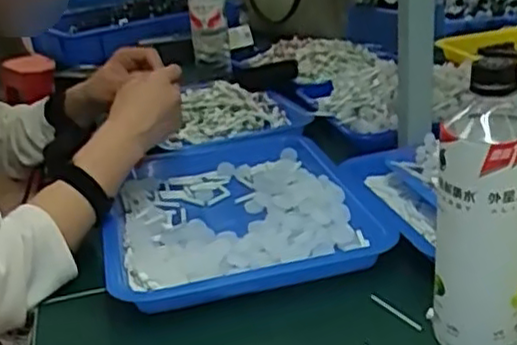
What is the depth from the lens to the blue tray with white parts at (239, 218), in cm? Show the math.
Opposite edges: (105, 288), (396, 231)
True span across the line of sight ≈ 31.9 cm
Apparent span = √((396 - 105)² + (288 - 231)²) = 297 px
Focal length ≈ 690 px
Distance = focal length × true span / apparent span = 690 × 31.9 / 297 = 74.1 cm
